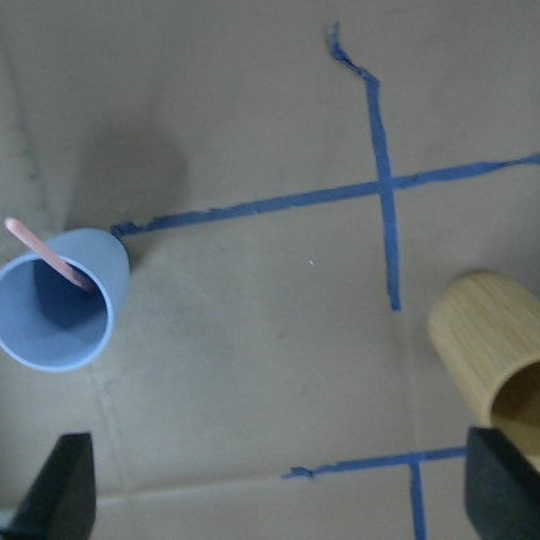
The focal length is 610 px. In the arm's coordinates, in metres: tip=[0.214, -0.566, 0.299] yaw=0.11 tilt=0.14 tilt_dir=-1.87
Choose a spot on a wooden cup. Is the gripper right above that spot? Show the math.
Wooden cup: at (531, 381)
Where the gripper would land: (270, 214)
Gap right in the picture: about 0.186 m
Gap up in the picture: about -0.114 m
Picture right, in the arm's axes = (cos(yaw), sin(yaw)) = (cos(0.11), sin(0.11)) = (0.994, 0.110)
Picture up, in the arm's axes = (-sin(yaw), cos(yaw)) = (-0.110, 0.994)
Move = gap right * picture right + gap up * picture up = 0.186 * (0.994, 0.110) + (-0.114) * (-0.110, 0.994) = (0.197, -0.093) m
Target = tip + move = (0.214, -0.566) + (0.197, -0.093) = (0.411, -0.659) m
Distance to move = sqrt(0.197^2 + (-0.093)^2) = 0.218 m
Lined up (within 0.02 m)? 0.218 >= 0.02, so no
